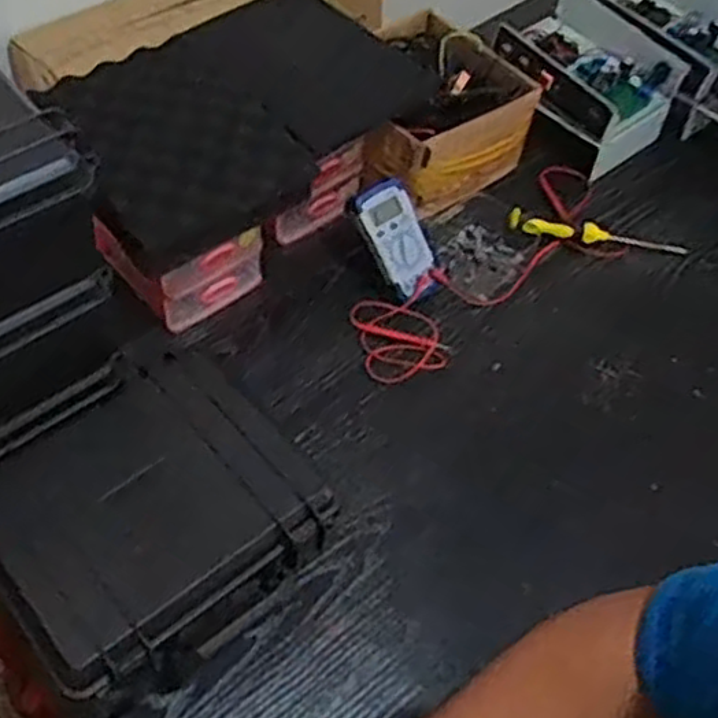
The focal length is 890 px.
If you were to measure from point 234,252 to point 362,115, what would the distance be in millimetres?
278

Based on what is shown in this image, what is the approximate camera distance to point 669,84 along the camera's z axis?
4.089 feet

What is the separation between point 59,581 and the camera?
694 millimetres

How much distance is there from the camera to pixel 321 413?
97.3 centimetres

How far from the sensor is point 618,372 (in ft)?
3.390

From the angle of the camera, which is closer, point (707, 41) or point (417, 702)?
point (417, 702)

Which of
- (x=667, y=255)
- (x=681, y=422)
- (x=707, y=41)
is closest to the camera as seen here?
(x=681, y=422)

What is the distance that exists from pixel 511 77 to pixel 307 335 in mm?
423

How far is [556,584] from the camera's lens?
88.9 centimetres

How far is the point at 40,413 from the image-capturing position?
0.796 metres

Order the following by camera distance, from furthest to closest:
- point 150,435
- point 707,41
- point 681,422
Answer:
point 707,41
point 681,422
point 150,435

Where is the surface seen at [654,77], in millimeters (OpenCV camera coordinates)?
(395, -380, 1240)

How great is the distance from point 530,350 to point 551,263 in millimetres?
131

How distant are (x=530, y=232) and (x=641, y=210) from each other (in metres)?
0.162

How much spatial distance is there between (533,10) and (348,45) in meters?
0.610

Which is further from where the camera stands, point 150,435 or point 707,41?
point 707,41

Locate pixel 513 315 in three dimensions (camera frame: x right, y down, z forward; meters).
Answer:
(0.179, -0.052, 1.078)

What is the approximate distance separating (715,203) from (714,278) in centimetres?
11.4

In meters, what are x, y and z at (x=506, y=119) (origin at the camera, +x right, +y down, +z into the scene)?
(0.183, -0.301, 1.138)

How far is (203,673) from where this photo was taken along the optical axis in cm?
78.6

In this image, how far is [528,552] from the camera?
0.912 metres

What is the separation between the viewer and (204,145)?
846 millimetres
